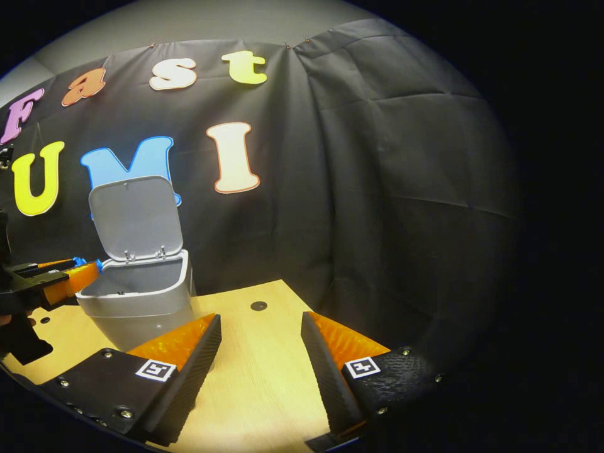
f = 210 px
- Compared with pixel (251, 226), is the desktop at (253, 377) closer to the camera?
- yes
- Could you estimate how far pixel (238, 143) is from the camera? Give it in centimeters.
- Maybe 65.8 cm.
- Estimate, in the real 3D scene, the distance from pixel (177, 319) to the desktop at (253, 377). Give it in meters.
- Around 0.259 m.
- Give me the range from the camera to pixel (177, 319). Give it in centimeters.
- Pixel (177, 319) sits about 23.7 cm away.
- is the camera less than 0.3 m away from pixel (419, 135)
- no
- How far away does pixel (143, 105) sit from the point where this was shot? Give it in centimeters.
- About 42.6 cm from the camera.
